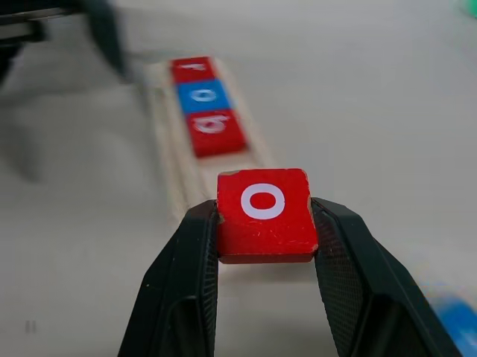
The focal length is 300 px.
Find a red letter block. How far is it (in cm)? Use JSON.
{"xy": [267, 224], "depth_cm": 8.7}
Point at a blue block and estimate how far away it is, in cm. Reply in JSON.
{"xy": [206, 96], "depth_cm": 17.7}
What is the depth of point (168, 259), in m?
0.067
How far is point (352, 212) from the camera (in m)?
0.080
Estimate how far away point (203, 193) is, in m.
0.141
